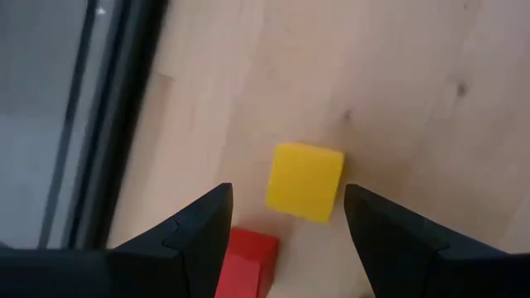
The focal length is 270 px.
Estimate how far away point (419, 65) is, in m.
0.12
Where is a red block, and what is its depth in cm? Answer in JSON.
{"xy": [246, 264], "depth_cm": 12.5}
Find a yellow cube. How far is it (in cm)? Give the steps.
Position in the image: (306, 182)
Edges: (297, 216), (312, 146)
Apparent size = √((312 − 297)² + (216 − 146)²) = 72 px
Actual size ≈ 3.0 cm
Distance = focal length × actual size / apparent size = 270 × 3.0 / 72 = 11.2 cm
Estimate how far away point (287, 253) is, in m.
0.15
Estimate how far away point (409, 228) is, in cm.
6.8
